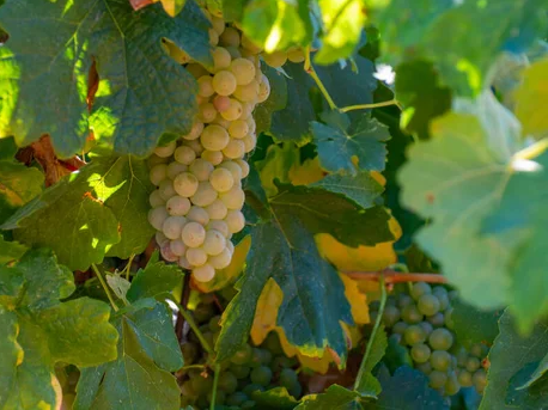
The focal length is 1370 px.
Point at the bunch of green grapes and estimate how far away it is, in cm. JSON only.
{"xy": [208, 157], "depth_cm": 87.7}
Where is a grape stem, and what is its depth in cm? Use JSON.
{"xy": [372, 332], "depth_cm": 113.2}
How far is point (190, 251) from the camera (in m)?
0.867
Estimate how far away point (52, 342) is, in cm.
85.7
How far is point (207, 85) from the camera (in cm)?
85.5
